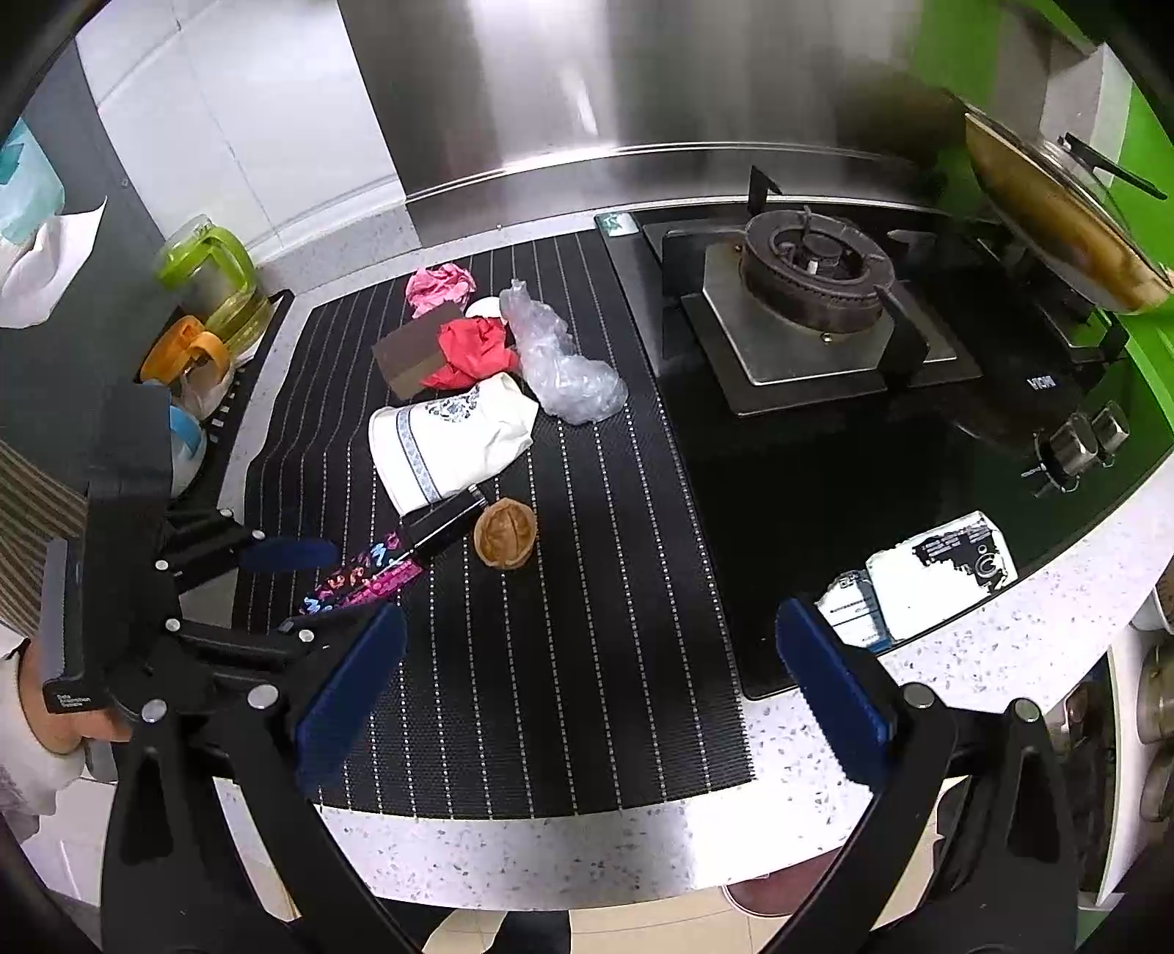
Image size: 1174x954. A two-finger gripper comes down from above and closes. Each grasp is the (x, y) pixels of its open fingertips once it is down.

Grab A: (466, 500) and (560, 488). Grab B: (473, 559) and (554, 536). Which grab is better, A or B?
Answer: B

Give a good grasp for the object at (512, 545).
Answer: [[467, 572], [555, 509]]

